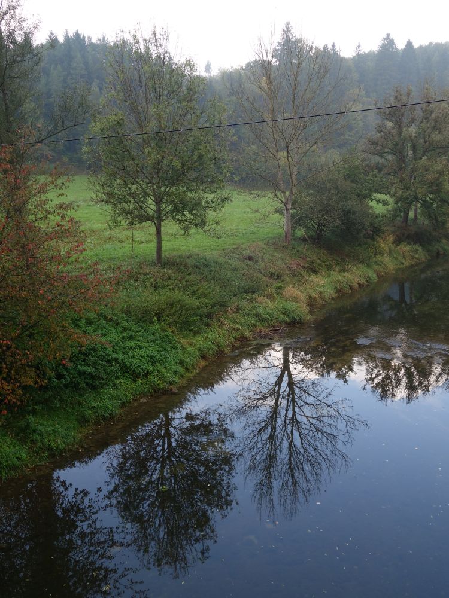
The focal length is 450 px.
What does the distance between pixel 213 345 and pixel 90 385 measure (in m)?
4.87

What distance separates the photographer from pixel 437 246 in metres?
34.8

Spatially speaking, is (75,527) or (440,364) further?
(440,364)

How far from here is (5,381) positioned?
9.08m

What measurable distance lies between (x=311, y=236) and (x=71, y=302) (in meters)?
20.3

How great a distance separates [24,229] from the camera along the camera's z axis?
880cm

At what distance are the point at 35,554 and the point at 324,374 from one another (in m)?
9.23

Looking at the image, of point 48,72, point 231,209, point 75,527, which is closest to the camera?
point 75,527

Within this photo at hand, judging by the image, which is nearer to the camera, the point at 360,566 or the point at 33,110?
the point at 360,566

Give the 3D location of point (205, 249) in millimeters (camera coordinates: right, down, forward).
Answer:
(-949, -2485, 22703)

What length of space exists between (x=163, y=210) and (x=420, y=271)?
1928 cm

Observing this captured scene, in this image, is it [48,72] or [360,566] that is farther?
[48,72]

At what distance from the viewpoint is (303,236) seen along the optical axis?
26922mm

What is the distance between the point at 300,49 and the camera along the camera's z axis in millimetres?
23219

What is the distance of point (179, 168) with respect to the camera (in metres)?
16.4

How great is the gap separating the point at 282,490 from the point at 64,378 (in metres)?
5.69

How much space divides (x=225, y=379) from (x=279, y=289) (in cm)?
781

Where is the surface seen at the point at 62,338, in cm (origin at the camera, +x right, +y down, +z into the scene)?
(-338, 83, 942)

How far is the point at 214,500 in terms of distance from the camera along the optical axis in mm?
8094

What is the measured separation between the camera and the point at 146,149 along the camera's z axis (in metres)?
15.5

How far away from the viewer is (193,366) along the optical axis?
44.9 feet

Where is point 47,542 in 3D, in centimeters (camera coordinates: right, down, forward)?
(-276, 379, 703)

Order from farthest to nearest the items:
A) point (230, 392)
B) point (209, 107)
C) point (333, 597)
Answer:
point (209, 107), point (230, 392), point (333, 597)
